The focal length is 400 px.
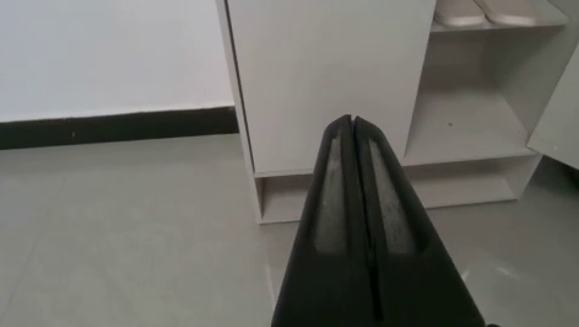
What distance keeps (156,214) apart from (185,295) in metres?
0.19

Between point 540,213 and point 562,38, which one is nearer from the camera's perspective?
point 562,38

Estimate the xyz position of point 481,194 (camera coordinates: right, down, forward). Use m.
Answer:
(0.398, 0.065, 0.805)

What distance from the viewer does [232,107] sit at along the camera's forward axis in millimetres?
927

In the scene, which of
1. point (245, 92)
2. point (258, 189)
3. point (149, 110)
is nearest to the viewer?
point (245, 92)

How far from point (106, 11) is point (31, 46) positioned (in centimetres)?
17.1

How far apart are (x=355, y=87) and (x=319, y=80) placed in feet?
0.18

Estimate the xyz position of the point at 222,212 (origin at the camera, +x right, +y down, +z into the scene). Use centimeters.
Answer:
(-13.2, 9.7, 83.0)

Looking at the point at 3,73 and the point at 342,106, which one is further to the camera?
the point at 3,73

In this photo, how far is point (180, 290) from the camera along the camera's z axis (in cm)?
73.1

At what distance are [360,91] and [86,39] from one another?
1.839 ft

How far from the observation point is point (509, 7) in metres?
0.58

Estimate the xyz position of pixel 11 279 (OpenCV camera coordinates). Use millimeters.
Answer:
(-498, 208, 770)

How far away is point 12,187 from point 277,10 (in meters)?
0.75

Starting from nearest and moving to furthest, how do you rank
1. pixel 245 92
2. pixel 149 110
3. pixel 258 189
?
1. pixel 245 92
2. pixel 258 189
3. pixel 149 110

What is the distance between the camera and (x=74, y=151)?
947 mm

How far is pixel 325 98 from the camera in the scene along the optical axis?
0.57m

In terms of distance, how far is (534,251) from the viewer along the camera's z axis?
0.74 meters

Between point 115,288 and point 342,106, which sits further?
point 115,288

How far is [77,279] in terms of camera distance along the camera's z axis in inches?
29.89

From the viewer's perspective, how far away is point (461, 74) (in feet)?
2.78

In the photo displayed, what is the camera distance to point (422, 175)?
2.742ft

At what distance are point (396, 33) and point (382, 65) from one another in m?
0.05
